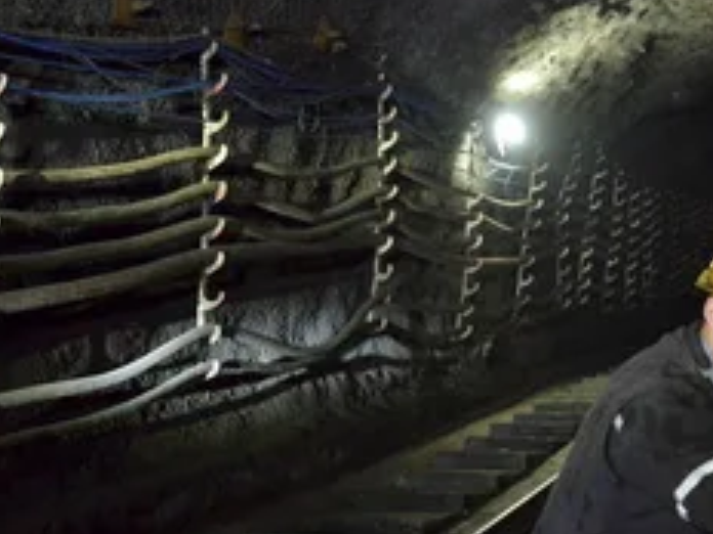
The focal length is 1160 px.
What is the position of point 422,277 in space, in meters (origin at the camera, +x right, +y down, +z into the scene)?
(0.53, 0.09, 9.21)

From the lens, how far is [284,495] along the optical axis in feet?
23.1

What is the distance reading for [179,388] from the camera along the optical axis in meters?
6.04

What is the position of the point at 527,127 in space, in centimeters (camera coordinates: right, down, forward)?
(160, -129, 1088)

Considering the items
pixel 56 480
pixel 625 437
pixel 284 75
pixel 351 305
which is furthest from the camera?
pixel 351 305

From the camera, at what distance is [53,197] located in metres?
5.42

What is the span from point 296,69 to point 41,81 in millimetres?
2130

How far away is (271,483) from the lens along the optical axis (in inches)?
274

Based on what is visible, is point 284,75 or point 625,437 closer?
point 625,437

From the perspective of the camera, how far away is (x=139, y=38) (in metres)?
5.67

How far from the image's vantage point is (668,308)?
17110 mm

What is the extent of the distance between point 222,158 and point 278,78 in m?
0.82

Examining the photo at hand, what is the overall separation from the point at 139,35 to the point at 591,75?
6.40 m

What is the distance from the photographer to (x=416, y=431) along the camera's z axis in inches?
350

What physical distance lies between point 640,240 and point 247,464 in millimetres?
9989

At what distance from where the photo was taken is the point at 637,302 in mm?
15576

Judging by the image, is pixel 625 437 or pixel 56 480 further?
pixel 56 480

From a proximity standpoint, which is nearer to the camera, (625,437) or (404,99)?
(625,437)

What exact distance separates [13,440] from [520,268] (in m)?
7.12

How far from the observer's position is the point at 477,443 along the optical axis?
8.46 m

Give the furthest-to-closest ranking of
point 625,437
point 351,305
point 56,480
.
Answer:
point 351,305 > point 56,480 > point 625,437

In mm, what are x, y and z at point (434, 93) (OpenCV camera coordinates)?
(612, -1303, 8997)

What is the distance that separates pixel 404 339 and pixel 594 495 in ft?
17.7
